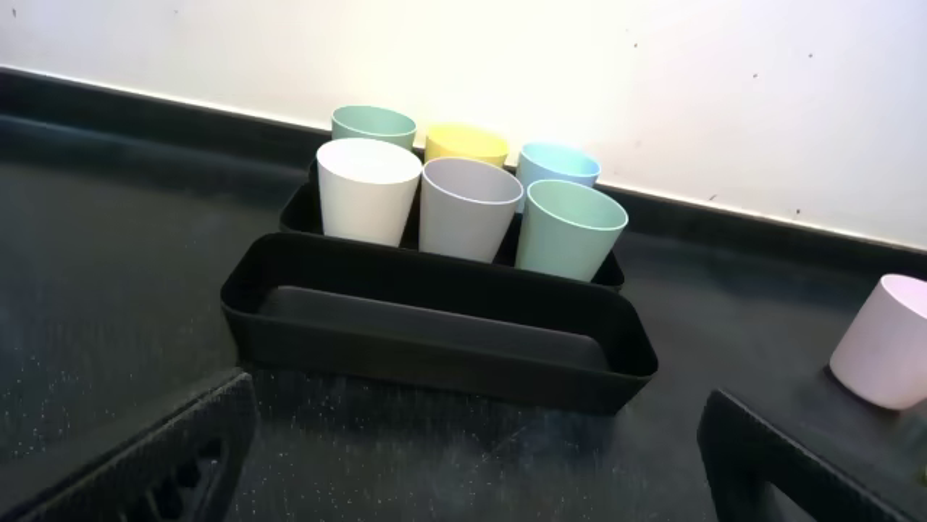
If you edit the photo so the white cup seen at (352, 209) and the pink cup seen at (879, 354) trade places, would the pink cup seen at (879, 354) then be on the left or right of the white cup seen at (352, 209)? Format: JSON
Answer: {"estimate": "left"}
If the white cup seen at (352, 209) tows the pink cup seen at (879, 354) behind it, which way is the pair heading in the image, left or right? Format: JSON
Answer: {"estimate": "left"}
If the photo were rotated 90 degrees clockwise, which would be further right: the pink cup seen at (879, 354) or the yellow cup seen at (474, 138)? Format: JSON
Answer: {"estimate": "the yellow cup"}
